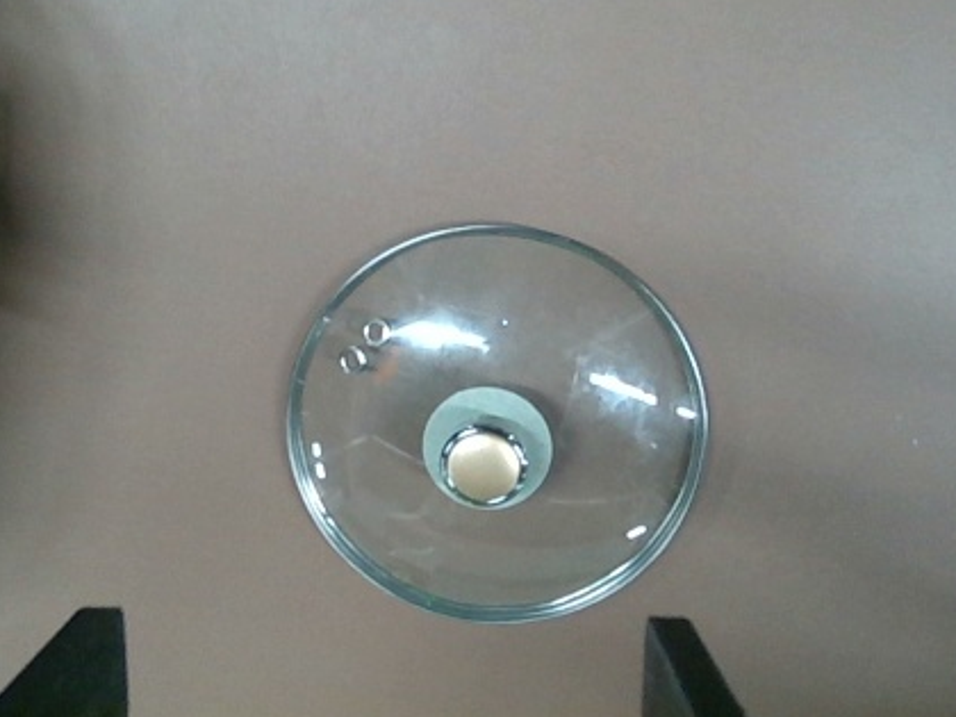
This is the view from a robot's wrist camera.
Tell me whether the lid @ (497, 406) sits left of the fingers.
no
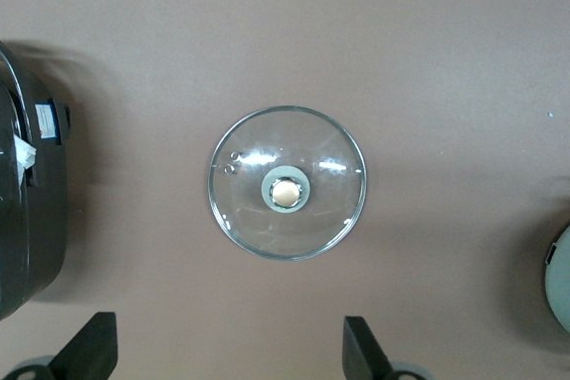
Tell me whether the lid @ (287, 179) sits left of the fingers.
no
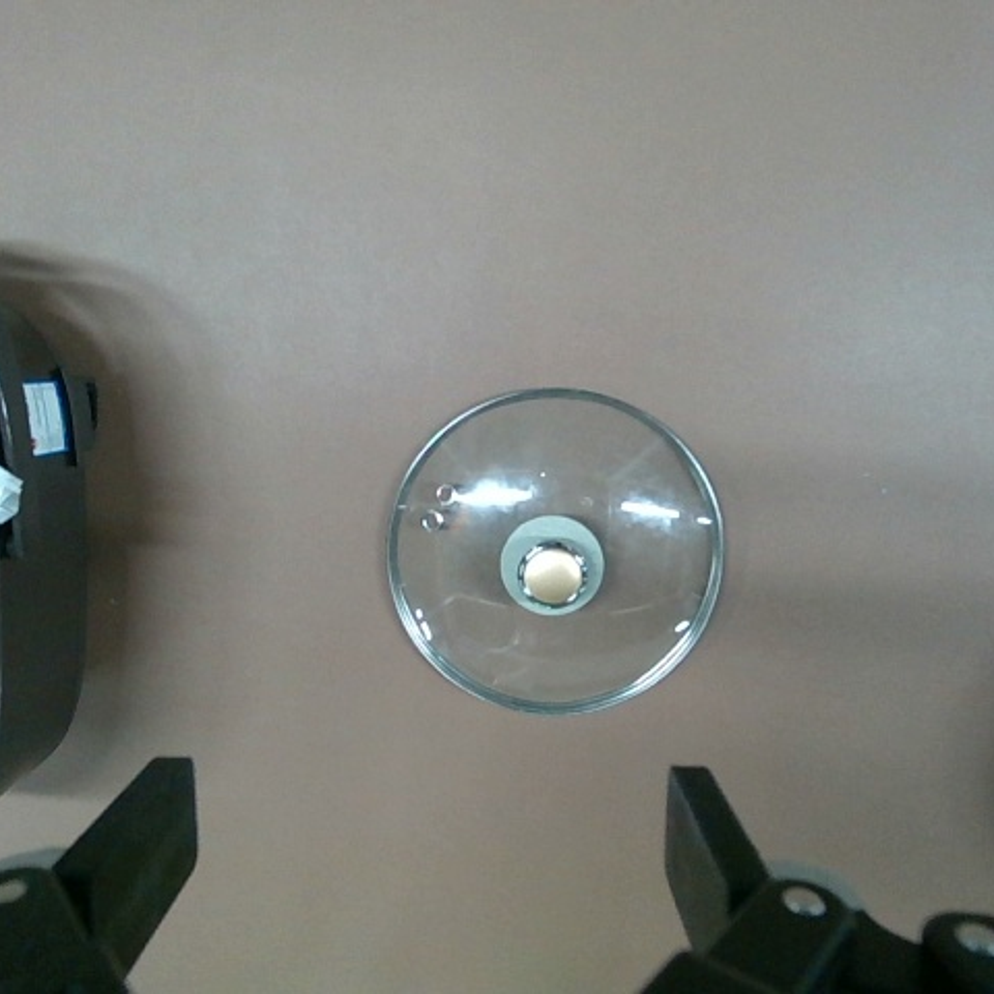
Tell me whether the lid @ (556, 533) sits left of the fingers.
no
